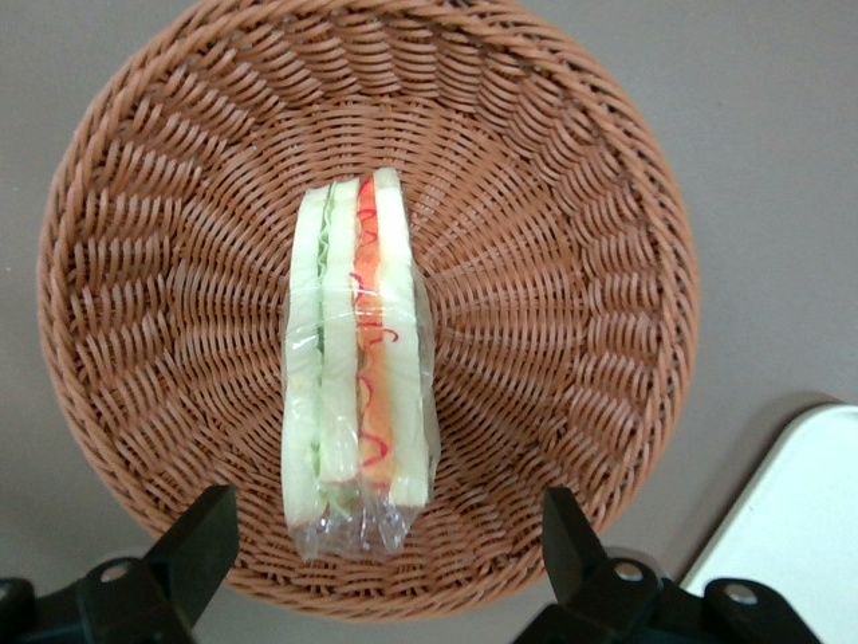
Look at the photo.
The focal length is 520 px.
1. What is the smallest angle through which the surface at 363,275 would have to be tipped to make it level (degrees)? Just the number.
41
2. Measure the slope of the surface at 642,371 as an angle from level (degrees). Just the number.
66
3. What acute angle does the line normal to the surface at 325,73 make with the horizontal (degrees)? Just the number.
26
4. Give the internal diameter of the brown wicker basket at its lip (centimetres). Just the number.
27.6
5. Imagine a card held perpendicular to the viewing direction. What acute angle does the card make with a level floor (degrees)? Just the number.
10
